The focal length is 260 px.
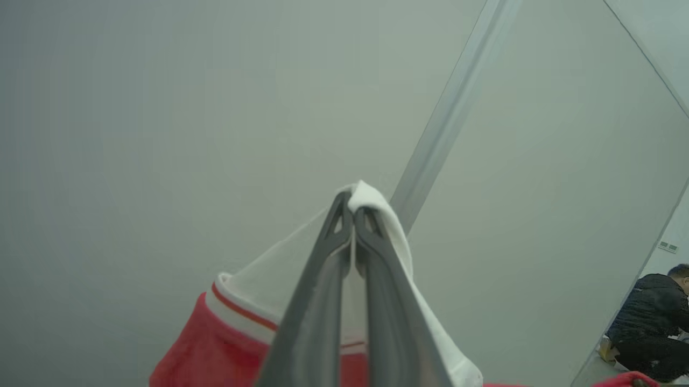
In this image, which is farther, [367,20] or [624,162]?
[624,162]

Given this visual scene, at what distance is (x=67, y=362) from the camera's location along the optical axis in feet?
1.21

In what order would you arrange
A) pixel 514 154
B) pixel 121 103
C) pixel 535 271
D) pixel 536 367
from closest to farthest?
pixel 121 103 → pixel 514 154 → pixel 535 271 → pixel 536 367

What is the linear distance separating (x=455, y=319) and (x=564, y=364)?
1.593ft

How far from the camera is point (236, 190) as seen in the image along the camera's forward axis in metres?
0.40

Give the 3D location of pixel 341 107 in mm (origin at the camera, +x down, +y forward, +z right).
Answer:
(-122, 414, -4)

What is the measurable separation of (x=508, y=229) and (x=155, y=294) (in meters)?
0.69

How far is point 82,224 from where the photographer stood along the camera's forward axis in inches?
13.36

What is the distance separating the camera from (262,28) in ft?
1.15

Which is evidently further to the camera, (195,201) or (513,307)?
(513,307)

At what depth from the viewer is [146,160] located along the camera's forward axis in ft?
1.14

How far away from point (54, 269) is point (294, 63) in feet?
1.44

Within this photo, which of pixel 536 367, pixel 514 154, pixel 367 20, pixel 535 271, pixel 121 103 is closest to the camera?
pixel 121 103

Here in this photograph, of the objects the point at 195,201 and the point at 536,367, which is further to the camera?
the point at 536,367

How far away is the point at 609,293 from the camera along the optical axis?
673mm

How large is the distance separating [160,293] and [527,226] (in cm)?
72.1

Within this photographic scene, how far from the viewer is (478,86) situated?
0.46 m

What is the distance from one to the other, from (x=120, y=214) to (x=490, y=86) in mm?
621

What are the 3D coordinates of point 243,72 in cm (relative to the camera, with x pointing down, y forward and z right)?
(-15.5, 35.9, -13.8)

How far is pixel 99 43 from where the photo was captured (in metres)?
0.30

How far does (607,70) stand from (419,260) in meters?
0.54

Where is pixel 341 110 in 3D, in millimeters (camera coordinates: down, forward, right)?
(-118, 416, -3)

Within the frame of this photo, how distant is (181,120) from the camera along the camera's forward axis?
350 millimetres
